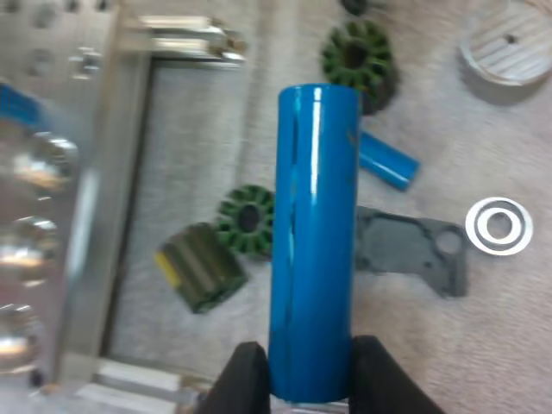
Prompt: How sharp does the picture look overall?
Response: It is rather soft, with the background parts looking blurry.

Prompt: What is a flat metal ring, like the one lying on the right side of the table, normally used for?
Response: Spreading a fastener's load or spacing parts

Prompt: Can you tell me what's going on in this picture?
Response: A dark two-fingered gripper holds a shiny blue cylinder above a pale surface scattered with small mechanical parts, including green toothed pieces, a grey plate and a metal frame.

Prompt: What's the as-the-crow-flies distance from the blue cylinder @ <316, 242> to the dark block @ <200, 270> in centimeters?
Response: 21.3 cm

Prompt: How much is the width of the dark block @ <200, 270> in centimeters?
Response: 3.6 cm

